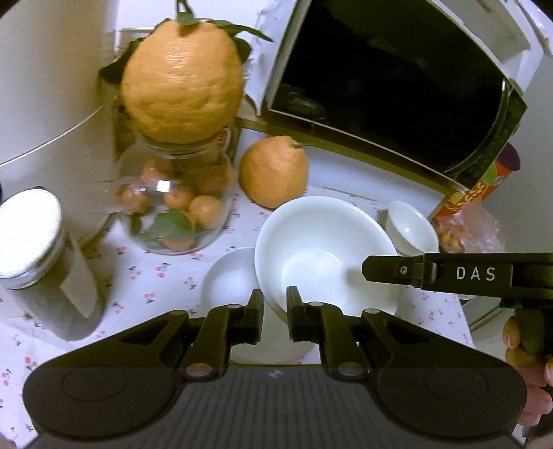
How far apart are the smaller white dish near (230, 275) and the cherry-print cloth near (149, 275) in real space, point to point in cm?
7.6 cm
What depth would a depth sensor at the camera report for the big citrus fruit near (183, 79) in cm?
11.7 cm
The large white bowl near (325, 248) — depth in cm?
21.8 cm
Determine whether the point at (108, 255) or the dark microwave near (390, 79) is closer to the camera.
The point at (108, 255)
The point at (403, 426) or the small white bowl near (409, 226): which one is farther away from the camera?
The small white bowl near (409, 226)
